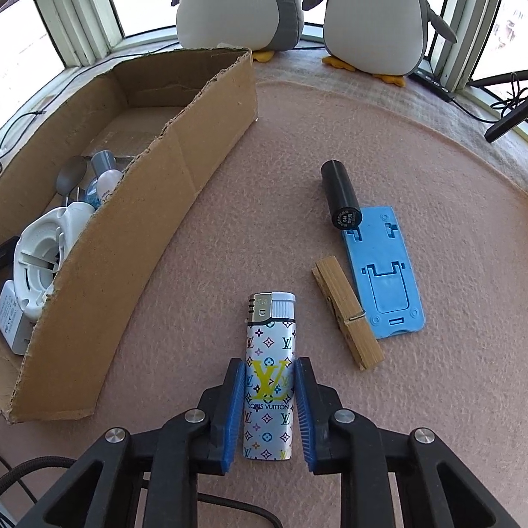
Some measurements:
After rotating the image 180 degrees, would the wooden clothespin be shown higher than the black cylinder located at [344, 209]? yes
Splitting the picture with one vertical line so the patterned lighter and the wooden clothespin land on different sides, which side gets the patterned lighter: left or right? left
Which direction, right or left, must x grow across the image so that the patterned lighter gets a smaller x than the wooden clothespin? right
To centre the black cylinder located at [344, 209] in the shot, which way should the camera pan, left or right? right
